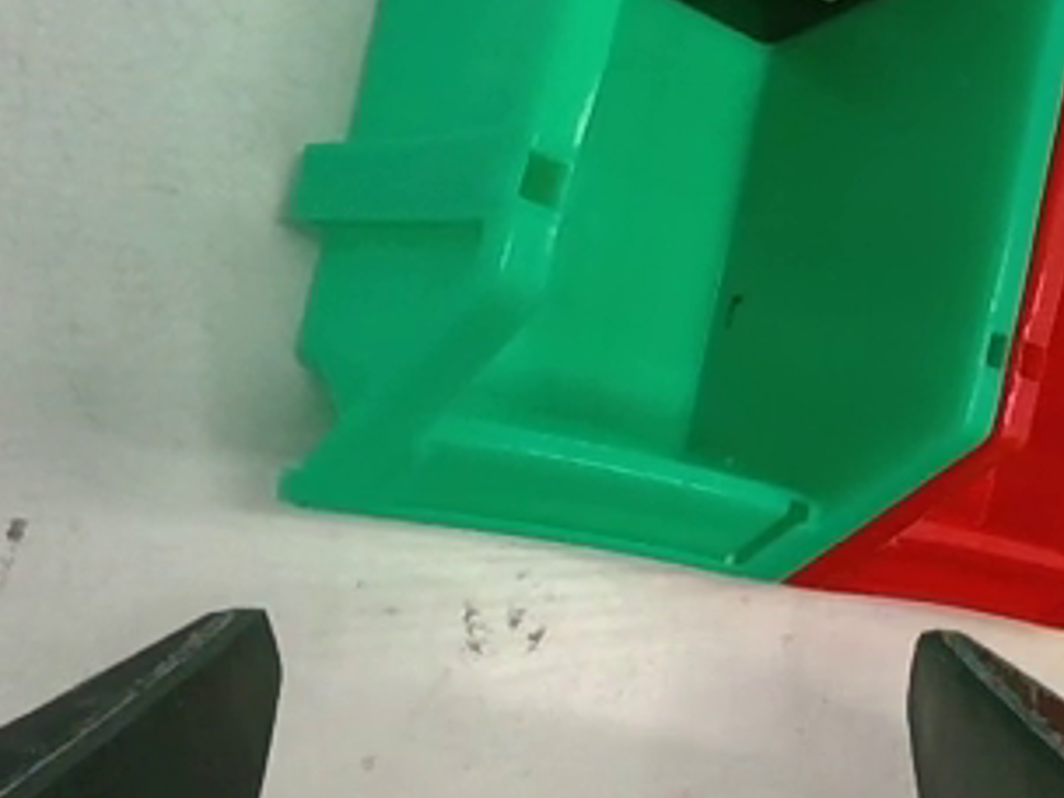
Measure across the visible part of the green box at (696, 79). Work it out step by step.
Actual span ≈ 12.9 cm
Endpoints: (379, 12), (1043, 154)
Span in the image = √((1043 - 379)² + (154 - 12)²) = 679 px
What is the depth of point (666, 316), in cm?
31.5
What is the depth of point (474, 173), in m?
0.20
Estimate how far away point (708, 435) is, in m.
0.32
